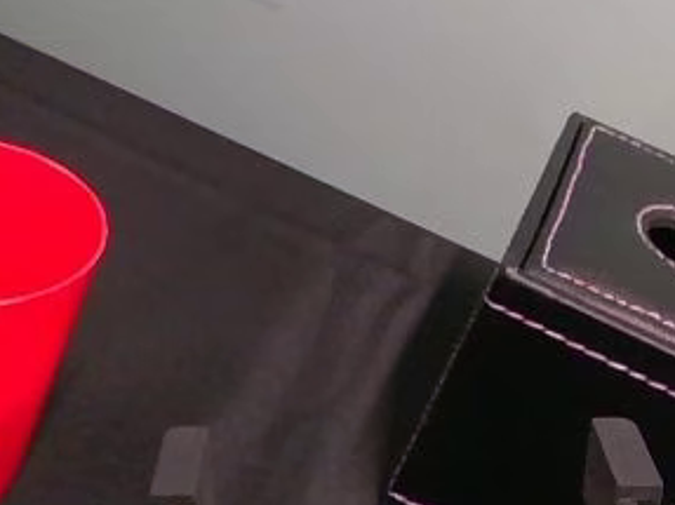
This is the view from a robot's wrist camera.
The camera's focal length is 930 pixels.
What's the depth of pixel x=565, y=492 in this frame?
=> 25.1 centimetres
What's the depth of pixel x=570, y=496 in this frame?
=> 25.1 centimetres
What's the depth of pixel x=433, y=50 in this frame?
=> 68.2 centimetres
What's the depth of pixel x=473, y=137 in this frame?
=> 70.6 centimetres
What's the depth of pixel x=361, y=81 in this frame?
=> 71.2 centimetres
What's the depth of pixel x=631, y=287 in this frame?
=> 23.9 centimetres
